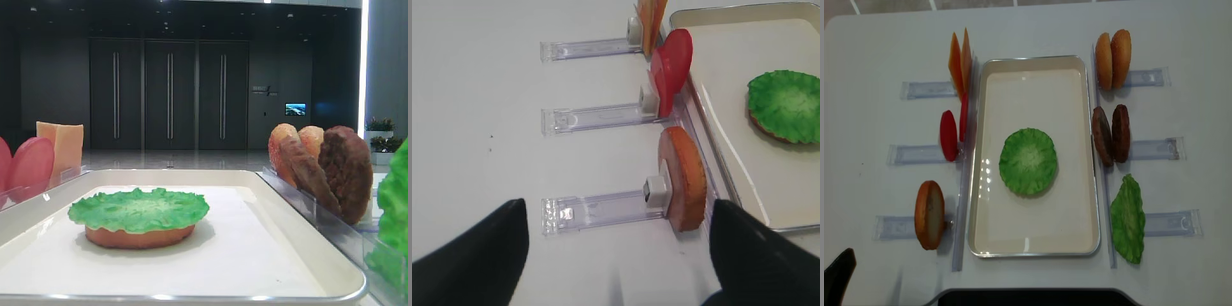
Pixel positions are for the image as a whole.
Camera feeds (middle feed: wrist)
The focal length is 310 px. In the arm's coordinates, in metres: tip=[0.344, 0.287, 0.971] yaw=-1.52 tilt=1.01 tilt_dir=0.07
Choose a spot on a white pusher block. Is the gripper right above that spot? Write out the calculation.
White pusher block: pixel (655, 189)
Where the gripper would land: (626, 300)
Error right in the image ≈ 0.031 m
Error up in the image ≈ 0.086 m
Image right, in the arm's axes = (cos(yaw), sin(yaw)) = (cos(-1.52), sin(-1.52)) = (0.051, -0.999)
Image up, in the arm's axes = (-sin(yaw), cos(yaw)) = (0.999, 0.051)
Move = error right × image right + error up × image up = 0.031 × (0.051, -0.999) + 0.086 × (0.999, 0.051) = (0.087, -0.027) m
Goal = tip + move = (0.344, 0.287) + (0.087, -0.027) = (0.431, 0.260) m
Distance to move = √(0.087² + (-0.027)²) = 0.091 m
Lined up (within 0.02 m)? 0.091 ≥ 0.02, so no
